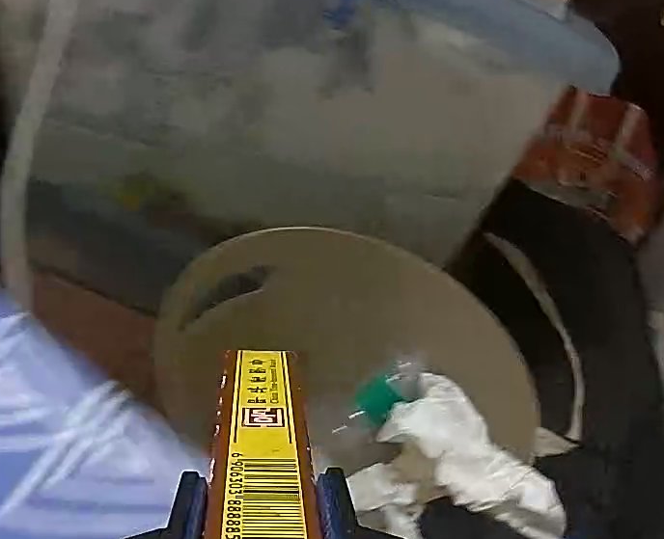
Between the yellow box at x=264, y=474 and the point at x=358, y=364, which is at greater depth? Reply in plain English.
The point at x=358, y=364 lies farther out.

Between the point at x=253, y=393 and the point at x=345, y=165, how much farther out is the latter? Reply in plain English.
The gap is 0.278 m.

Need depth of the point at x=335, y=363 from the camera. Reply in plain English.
0.424 m or so.

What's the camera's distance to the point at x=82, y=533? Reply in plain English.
Depth: 0.181 m.

